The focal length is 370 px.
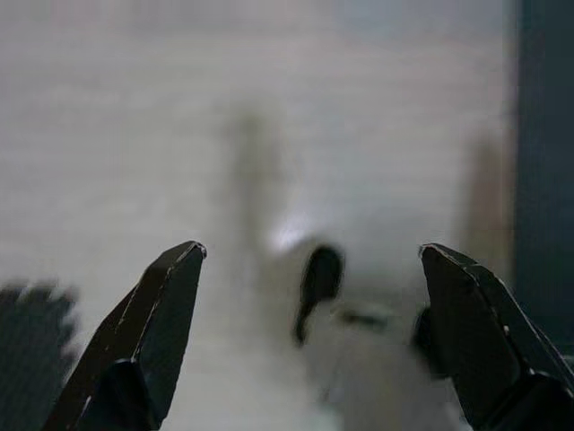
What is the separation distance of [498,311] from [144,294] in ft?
0.243

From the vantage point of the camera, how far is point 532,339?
7.0 centimetres

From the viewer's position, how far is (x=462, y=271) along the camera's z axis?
0.088 metres

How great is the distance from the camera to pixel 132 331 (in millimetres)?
70

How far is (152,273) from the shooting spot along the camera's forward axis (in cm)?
8.5

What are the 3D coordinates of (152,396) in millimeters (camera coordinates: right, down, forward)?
(-28, 36, 73)

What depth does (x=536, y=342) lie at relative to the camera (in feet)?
0.227

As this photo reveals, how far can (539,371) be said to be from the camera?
0.211 feet

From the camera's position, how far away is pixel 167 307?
0.265 feet

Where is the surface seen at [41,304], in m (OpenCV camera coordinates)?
(-0.444, 0.160, 0.649)

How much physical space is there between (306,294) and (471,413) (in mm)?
540

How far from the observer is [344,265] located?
0.674 meters

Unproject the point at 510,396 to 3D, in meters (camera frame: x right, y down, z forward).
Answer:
(0.042, 0.034, 0.069)

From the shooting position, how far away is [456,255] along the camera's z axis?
0.099 metres

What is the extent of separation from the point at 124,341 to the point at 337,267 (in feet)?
1.868
